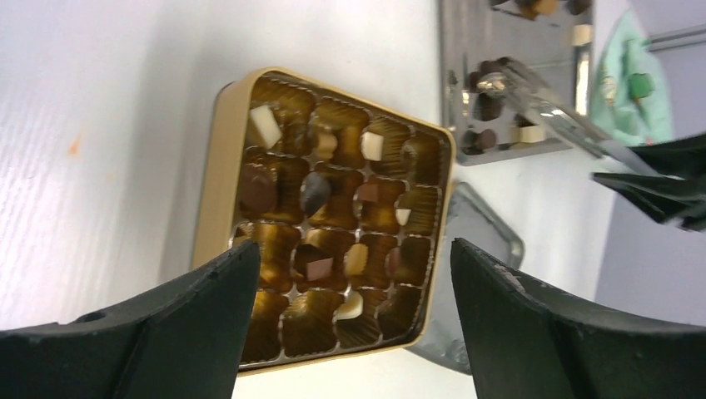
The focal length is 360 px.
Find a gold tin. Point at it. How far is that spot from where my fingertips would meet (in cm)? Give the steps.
Where the fingertips would meet: pixel (353, 245), depth ≈ 14.9 cm
Gold tin: pixel (297, 334), depth ≈ 24.5 cm
Forward = object depth − fingertip depth = 24.5 − 14.9 = 9.6 cm
Right of the fingertips ≈ -4.0 cm
Down from the fingertips ≈ 7.3 cm
Total distance = √(forward² + right² + down²) = √(9.6² + (-4.0)² + 7.3²) = 12.7 cm
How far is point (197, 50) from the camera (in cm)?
22.5
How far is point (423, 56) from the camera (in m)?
0.346
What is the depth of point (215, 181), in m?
0.216
